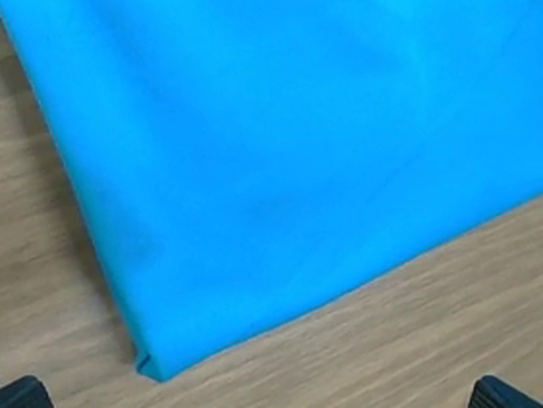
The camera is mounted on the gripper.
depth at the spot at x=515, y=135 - 0.26 m
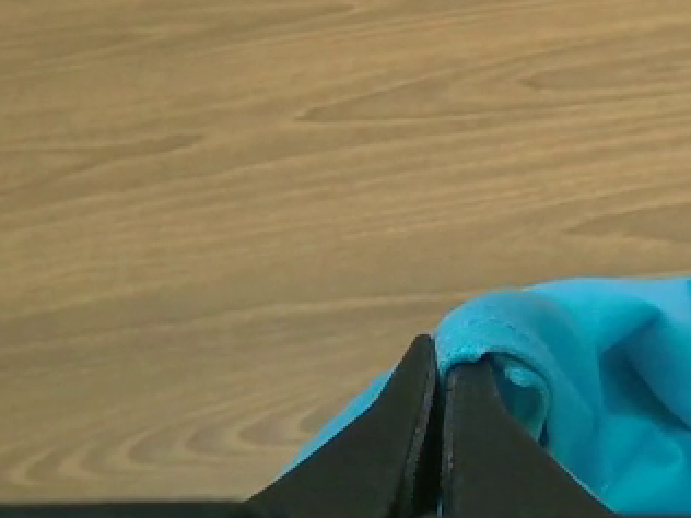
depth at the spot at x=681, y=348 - 0.35 m
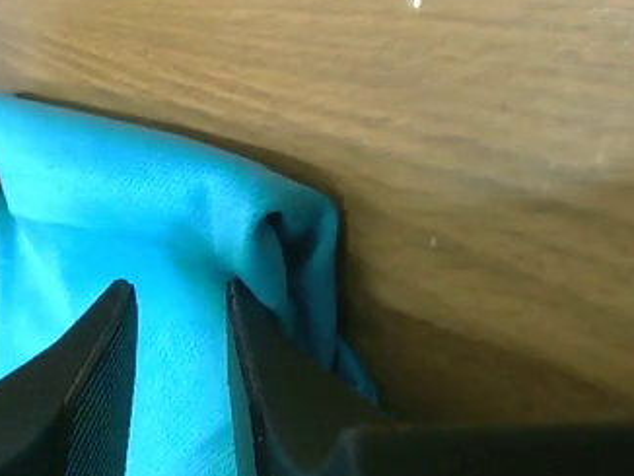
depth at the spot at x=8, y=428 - 0.08 m
